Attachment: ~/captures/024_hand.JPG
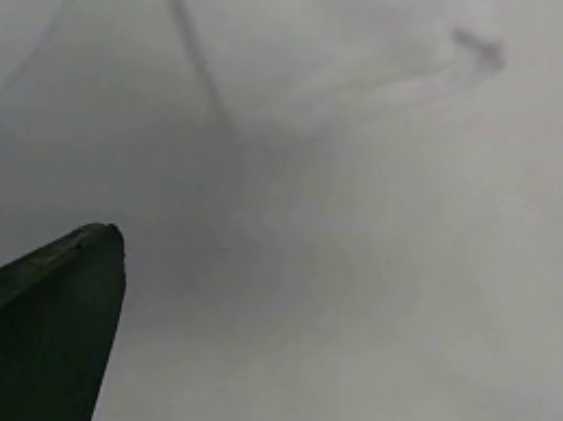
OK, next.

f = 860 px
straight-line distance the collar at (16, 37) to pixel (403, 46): 109 mm
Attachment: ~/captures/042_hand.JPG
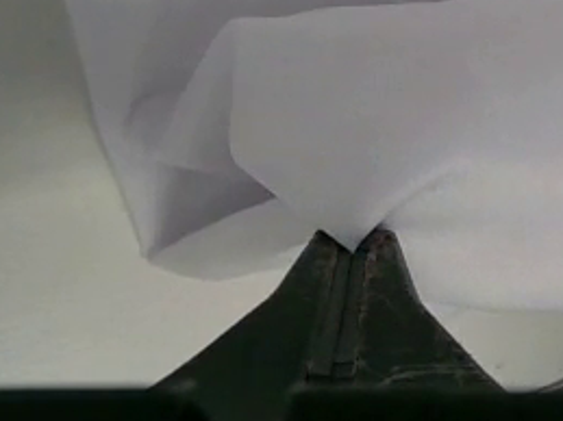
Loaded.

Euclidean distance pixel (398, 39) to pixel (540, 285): 64 mm
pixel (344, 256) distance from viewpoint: 127 mm
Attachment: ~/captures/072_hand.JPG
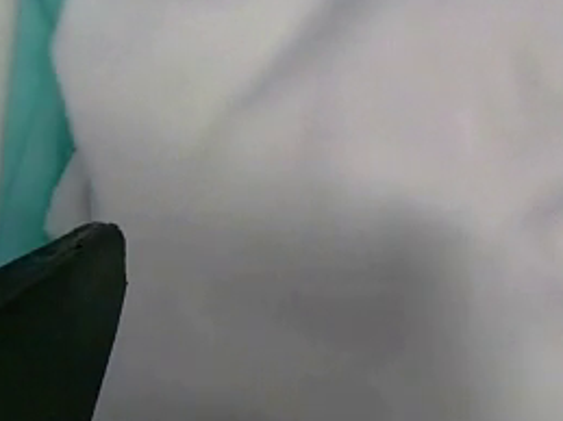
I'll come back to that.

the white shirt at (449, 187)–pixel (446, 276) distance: 24 mm
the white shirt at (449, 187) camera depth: 228 mm
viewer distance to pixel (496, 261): 230 mm
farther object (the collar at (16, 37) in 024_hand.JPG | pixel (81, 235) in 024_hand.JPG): The collar at (16, 37) in 024_hand.JPG
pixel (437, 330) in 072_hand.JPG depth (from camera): 232 mm
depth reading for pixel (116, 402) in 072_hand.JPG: 231 mm
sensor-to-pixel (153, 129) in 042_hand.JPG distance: 276 mm
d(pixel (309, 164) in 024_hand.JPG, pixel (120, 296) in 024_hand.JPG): 118 mm
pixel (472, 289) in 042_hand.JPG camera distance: 161 mm
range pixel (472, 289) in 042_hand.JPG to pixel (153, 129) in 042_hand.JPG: 144 mm
